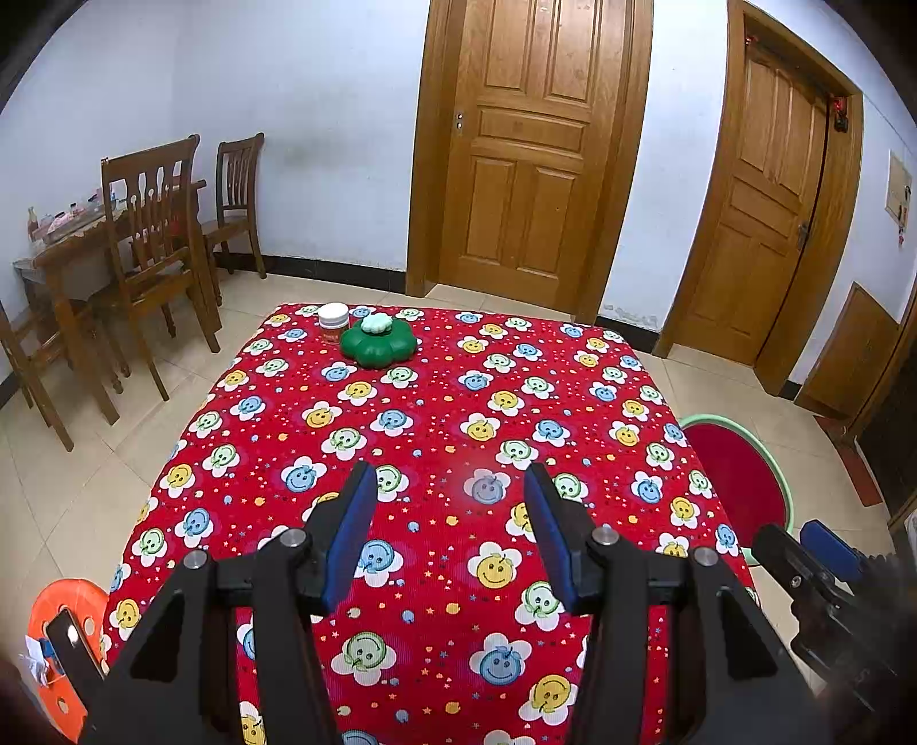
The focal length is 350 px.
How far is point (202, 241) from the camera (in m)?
1.16
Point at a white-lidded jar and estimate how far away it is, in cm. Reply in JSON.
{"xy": [336, 314], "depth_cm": 42.3}
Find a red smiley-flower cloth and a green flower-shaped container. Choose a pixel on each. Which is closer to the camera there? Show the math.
Red smiley-flower cloth: pixel (450, 640), depth ≈ 18.2 cm
Green flower-shaped container: pixel (371, 350), depth ≈ 40.0 cm
Compare the depths: 18.2 < 40.0
Closer to the camera: red smiley-flower cloth
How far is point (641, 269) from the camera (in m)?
1.40
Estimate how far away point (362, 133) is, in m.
1.36
